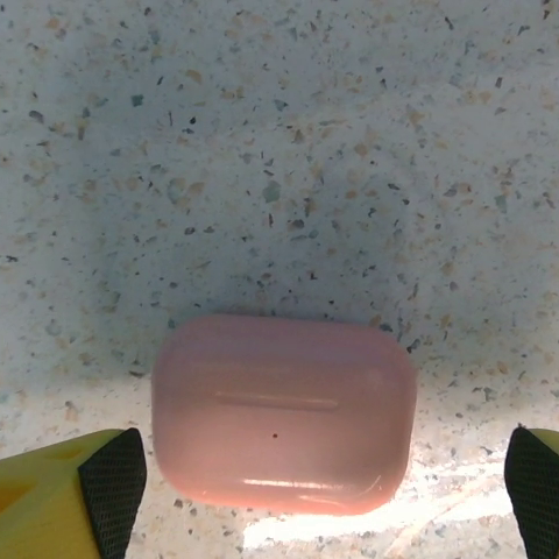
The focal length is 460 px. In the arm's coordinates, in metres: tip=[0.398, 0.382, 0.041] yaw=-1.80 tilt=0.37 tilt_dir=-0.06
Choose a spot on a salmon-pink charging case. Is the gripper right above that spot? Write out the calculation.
Salmon-pink charging case: pixel (285, 416)
Where the gripper would land: (324, 447)
Error right in the image ≈ -0.008 m
Error up in the image ≈ 0.006 m
Image right, in the arm's axes = (cos(yaw), sin(yaw)) = (cos(-1.80), sin(-1.80)) = (-0.227, -0.974)
Image up, in the arm's axes = (-sin(yaw), cos(yaw)) = (0.974, -0.227)
Move = error right × image right + error up × image up = -0.008 × (-0.227, -0.974) + 0.006 × (0.974, -0.227) = (0.008, 0.006) m
Goal = tip + move = (0.398, 0.382) + (0.008, 0.006) = (0.406, 0.388) m
Length of the move = √(0.008² + 0.006²) = 0.010 m
Lined up (within 0.02 m)? 0.010 < 0.02, so yes
